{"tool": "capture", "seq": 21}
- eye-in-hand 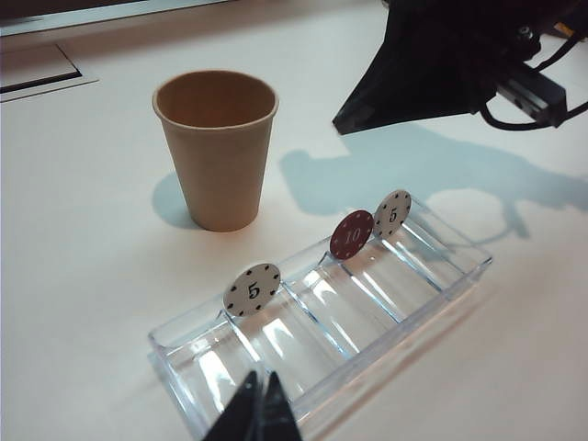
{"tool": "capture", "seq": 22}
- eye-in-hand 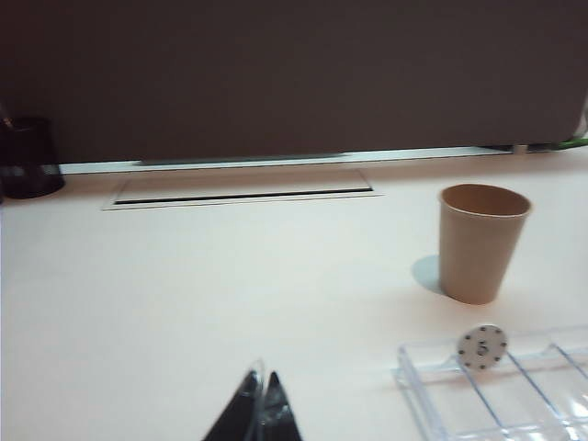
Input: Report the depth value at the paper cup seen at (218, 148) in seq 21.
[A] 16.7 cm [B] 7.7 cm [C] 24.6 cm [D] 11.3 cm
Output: C
